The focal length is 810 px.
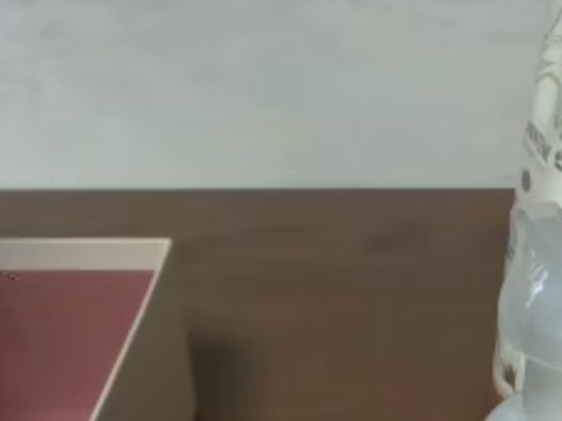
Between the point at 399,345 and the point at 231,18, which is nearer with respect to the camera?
the point at 399,345

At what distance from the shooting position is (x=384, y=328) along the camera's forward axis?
44.3cm

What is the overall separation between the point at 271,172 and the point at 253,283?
5.67 inches

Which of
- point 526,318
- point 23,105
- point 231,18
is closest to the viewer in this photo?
point 526,318

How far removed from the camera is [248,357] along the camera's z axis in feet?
1.407

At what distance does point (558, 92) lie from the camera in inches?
10.95

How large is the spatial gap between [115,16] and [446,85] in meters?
0.234

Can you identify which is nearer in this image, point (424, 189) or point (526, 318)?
point (526, 318)

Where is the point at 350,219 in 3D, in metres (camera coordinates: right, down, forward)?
(0.051, 0.007, 0.574)

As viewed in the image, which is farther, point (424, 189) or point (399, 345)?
point (424, 189)

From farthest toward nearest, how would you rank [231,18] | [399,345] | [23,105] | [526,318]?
[23,105], [231,18], [399,345], [526,318]

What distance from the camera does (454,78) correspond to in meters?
0.576

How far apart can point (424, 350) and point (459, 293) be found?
0.062m

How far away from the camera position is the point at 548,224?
176 mm

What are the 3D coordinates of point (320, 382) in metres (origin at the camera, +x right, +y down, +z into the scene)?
(0.021, 0.087, 0.403)

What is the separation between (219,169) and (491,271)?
0.768 ft

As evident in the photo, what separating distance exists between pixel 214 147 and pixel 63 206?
119 millimetres

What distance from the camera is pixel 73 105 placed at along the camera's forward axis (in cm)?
62.3

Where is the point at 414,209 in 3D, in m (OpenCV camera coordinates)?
(0.099, -0.001, 0.585)

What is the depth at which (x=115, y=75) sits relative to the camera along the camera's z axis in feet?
2.000

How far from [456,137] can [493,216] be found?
0.069m

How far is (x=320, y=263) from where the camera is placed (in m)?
0.519

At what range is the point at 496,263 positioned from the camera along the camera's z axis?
1.648 feet
